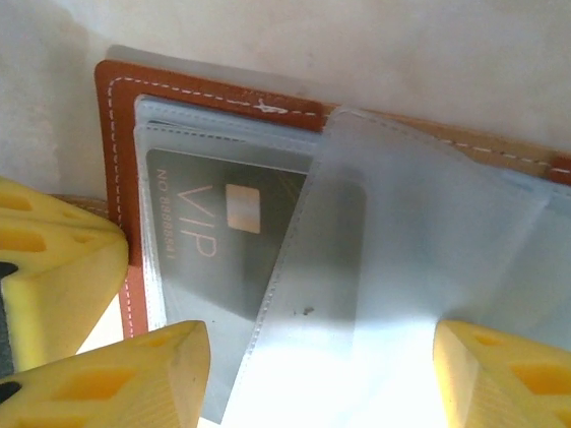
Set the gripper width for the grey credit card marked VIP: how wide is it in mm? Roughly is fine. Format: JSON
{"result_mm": 36}

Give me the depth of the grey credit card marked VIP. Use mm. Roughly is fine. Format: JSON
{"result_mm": 99}

